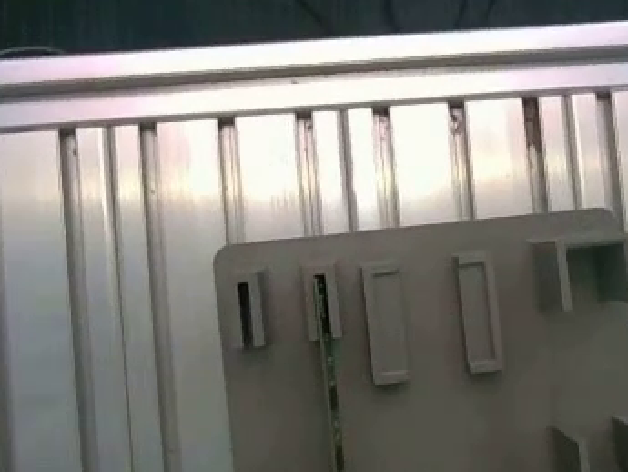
[INFO] camera depth of pixel (421, 22): 1.212 meters
[INFO] distance from pixel (581, 250) to pixel (421, 22): 0.931 meters
[INFO] distance from camera to pixel (488, 161): 0.370 meters
[INFO] camera depth of pixel (546, 463): 0.354 meters
[INFO] estimated depth of pixel (503, 361): 0.347 meters
[INFO] direct distance pixel (488, 161)–pixel (57, 250): 0.224 meters
[INFO] range to pixel (15, 248): 0.375 meters
[INFO] pixel (581, 250) range from camera: 0.359 meters
